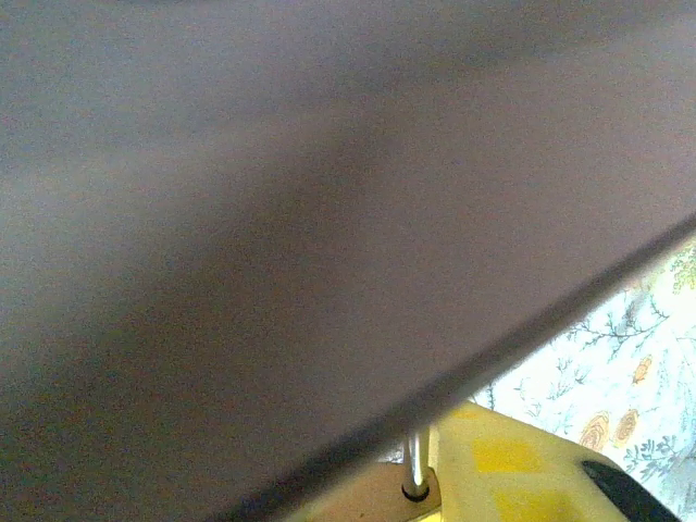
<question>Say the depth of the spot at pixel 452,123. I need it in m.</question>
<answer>0.127 m</answer>
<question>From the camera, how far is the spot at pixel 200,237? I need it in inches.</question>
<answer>3.7 in</answer>
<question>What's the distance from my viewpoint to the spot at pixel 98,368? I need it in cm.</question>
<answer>9.1 cm</answer>
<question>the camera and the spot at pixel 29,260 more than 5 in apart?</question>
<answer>No</answer>
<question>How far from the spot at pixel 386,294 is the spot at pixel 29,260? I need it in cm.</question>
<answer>8.5 cm</answer>
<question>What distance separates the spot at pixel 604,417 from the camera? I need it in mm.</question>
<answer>236 mm</answer>
